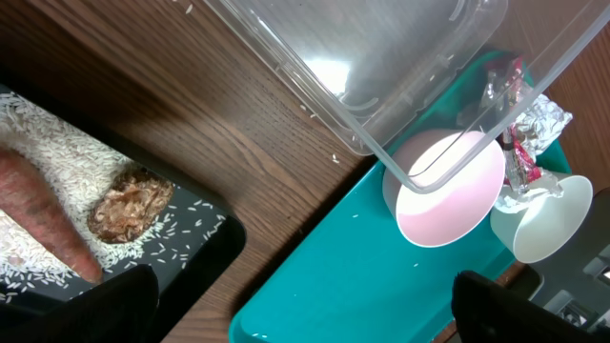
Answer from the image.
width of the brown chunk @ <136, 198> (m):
0.036
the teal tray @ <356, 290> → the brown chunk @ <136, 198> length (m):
0.267
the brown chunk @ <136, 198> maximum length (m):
0.063
